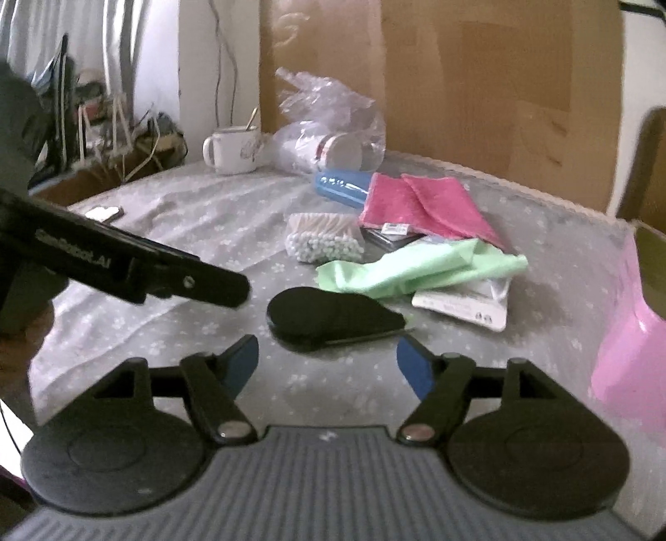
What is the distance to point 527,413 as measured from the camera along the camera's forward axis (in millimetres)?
53

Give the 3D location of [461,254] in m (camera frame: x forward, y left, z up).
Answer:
(0.200, -0.095, 0.011)

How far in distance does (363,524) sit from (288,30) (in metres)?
0.746

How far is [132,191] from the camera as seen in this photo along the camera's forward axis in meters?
0.464

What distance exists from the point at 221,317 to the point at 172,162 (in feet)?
2.164

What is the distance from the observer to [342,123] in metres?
0.477

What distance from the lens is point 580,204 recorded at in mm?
347

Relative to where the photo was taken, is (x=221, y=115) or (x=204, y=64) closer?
(x=204, y=64)

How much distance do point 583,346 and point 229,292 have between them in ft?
0.809

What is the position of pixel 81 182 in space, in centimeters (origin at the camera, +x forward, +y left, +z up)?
(54.6, 57.0, 20.5)

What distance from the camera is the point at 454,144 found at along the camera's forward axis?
44.7 cm

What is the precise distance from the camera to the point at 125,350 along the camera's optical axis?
174mm

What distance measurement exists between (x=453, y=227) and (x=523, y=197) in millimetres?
232

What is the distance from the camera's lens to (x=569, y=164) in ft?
1.100

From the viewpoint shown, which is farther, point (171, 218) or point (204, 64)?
point (204, 64)

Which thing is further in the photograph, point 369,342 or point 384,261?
point 384,261

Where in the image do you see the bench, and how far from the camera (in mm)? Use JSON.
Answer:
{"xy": [175, 217], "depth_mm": 348}

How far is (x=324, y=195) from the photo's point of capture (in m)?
0.414
